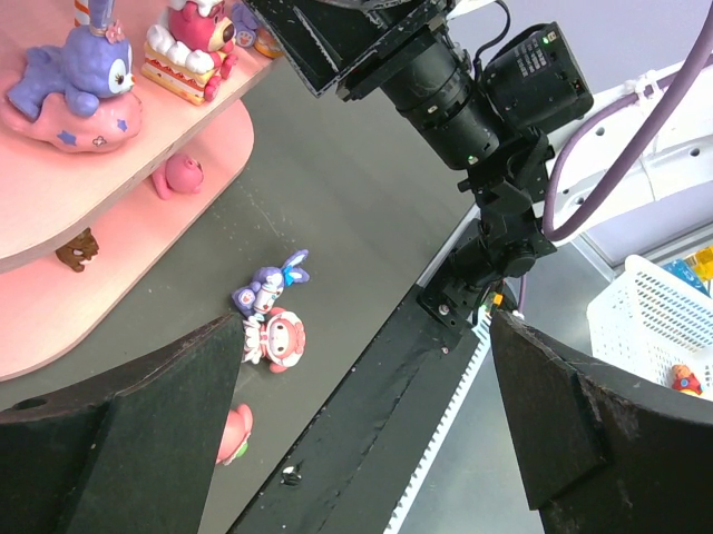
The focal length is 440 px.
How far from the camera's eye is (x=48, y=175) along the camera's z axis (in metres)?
0.205

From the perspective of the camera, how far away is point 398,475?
0.429 m

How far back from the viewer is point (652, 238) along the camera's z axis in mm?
747

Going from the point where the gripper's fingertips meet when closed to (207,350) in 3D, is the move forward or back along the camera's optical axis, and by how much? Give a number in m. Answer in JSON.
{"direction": "back", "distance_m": 0.031}

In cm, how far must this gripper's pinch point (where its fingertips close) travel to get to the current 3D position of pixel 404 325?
37.5

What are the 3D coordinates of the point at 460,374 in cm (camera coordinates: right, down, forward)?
(11.8, 12.8, 52.2)

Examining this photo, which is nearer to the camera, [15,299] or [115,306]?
[15,299]

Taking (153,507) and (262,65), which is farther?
(262,65)

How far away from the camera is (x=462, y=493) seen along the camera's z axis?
458 mm

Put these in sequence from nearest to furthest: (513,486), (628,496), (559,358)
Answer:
(628,496) → (559,358) → (513,486)

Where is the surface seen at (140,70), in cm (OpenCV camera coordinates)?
(-12.9, -11.6, 25.2)

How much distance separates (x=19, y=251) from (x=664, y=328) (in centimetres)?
86.3

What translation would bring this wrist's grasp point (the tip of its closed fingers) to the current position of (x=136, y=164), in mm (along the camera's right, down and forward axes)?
(-121, -74, 81)

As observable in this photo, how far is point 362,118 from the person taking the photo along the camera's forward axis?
642mm

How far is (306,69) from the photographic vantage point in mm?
288

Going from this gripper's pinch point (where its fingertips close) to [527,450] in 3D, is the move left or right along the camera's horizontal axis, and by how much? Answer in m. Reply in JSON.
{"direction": "right", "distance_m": 0.043}

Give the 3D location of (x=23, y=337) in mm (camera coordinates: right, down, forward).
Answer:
(-243, 50, 309)

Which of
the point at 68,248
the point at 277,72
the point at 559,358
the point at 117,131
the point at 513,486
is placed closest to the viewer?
the point at 559,358

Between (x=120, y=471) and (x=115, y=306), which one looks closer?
(x=120, y=471)

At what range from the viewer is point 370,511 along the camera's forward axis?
40.1 centimetres

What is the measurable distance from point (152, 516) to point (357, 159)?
550 millimetres

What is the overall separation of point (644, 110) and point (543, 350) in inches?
12.50

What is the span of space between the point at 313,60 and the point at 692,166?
0.335 meters

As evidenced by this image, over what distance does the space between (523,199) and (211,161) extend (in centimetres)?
30.9

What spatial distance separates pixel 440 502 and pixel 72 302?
38.8 centimetres

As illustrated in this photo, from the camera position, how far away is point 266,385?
0.409 meters

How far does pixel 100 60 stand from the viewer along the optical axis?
7.30 inches
